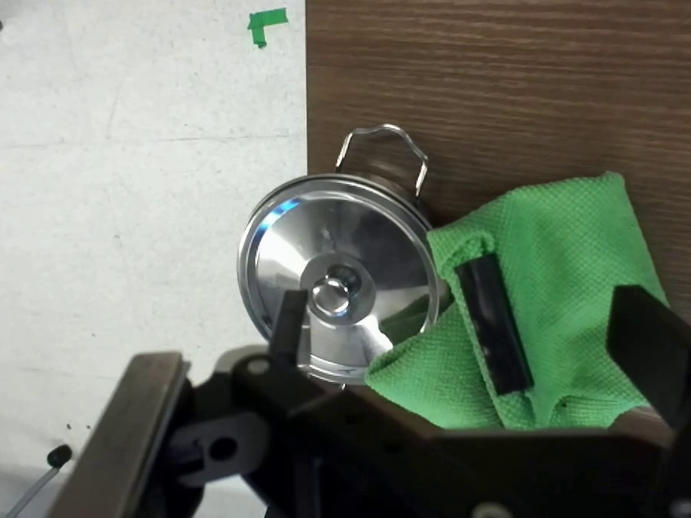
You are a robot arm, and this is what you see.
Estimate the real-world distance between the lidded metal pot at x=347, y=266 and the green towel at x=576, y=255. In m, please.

The distance is about 0.104 meters.

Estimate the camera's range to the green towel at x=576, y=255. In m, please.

It's about 0.209 meters away.

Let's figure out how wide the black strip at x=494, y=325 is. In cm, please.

It's about 1.6 centimeters across.

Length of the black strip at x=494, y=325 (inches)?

Maybe 2.2 inches.

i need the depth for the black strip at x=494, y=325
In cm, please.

Roughly 21.3 centimeters from the viewpoint.

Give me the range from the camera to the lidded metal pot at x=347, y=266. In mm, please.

Roughly 263 millimeters.

